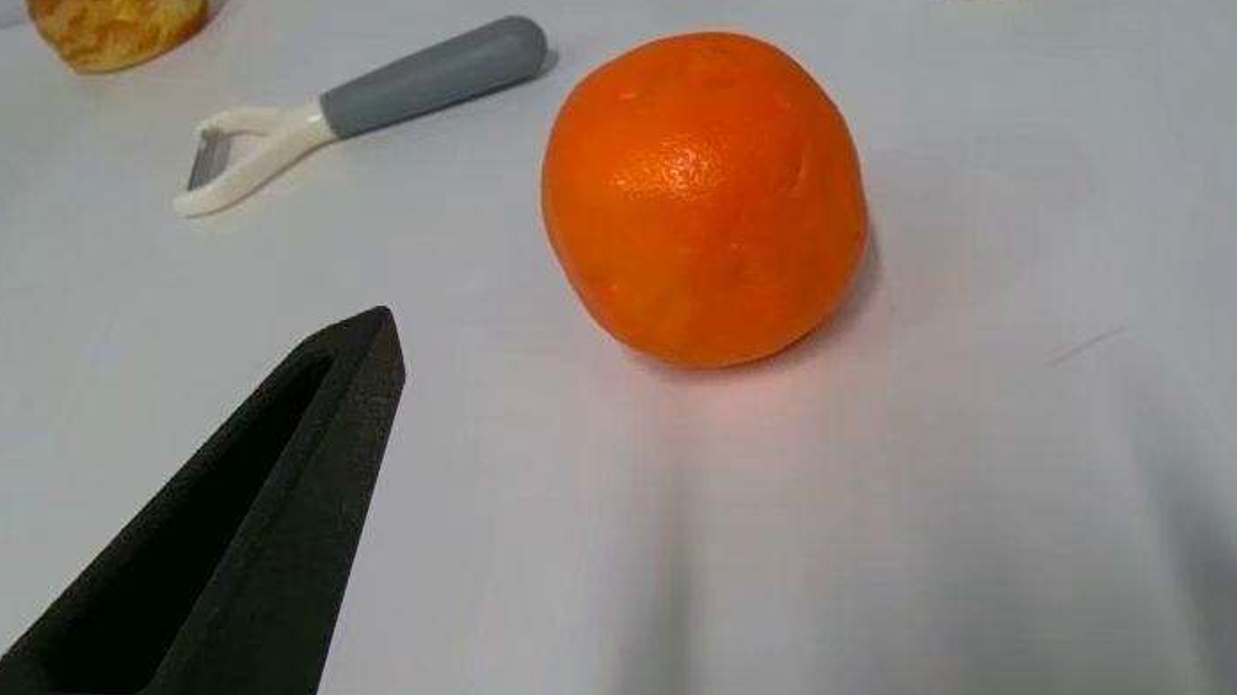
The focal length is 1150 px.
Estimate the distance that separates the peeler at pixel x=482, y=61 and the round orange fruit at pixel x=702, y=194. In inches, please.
Around 7.9 inches, point to point.

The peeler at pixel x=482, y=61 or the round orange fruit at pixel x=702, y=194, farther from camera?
The peeler, it's more distant.

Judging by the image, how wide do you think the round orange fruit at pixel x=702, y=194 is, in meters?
Roughly 0.068 meters.

